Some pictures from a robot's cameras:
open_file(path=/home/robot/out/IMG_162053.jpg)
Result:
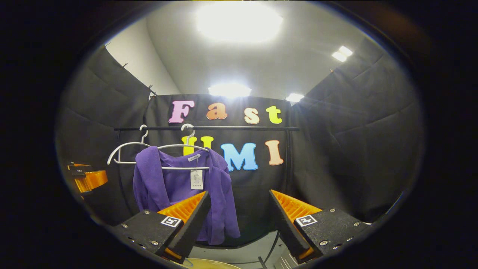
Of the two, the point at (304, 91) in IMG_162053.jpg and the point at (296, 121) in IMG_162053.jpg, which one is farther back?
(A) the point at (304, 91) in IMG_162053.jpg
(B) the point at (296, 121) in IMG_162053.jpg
(A) the point at (304, 91) in IMG_162053.jpg
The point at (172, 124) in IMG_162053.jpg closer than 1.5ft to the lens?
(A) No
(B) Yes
(A) No
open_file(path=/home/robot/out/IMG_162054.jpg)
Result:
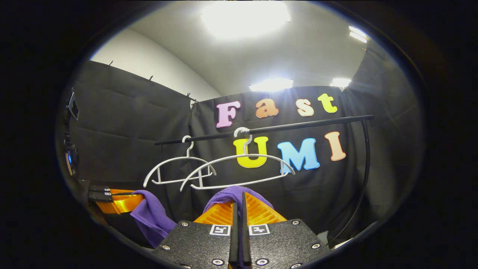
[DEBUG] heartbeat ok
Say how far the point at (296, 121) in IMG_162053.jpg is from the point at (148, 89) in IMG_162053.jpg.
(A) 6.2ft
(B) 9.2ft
(A) 6.2ft
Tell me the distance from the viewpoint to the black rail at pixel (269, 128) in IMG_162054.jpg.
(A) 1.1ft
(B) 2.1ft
(A) 1.1ft
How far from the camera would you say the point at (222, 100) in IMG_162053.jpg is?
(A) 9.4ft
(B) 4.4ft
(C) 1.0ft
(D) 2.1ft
(B) 4.4ft
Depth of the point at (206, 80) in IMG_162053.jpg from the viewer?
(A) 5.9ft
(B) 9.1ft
(B) 9.1ft
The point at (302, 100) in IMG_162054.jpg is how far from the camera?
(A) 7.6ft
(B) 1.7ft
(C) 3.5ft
(C) 3.5ft
